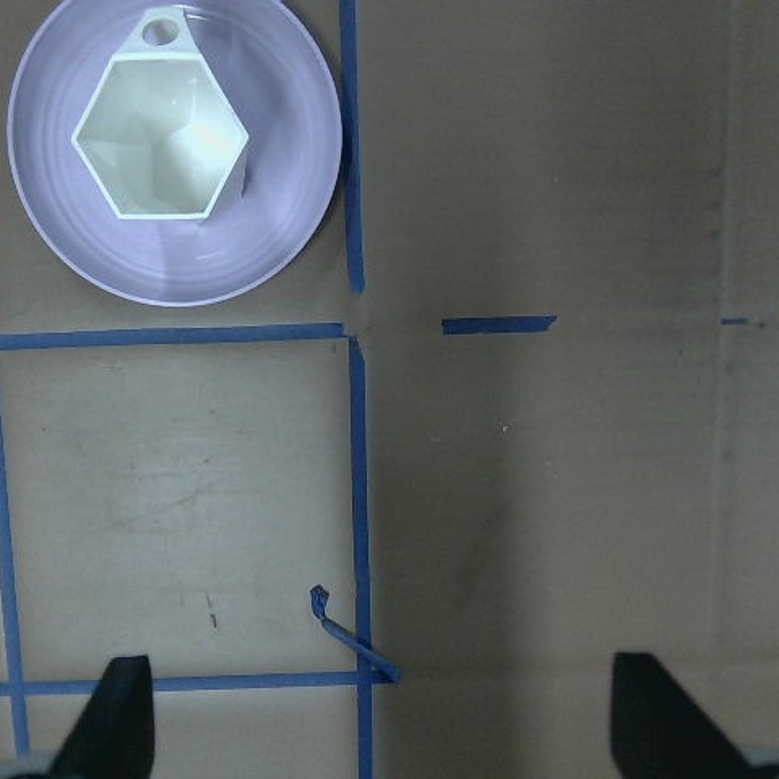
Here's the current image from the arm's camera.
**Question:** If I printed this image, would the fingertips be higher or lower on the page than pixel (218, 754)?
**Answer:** higher

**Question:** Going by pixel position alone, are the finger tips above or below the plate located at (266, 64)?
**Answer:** below

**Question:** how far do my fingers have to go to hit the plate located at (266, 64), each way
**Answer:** left: 5.0 cm, then up: 22.6 cm, then forward: 32.4 cm

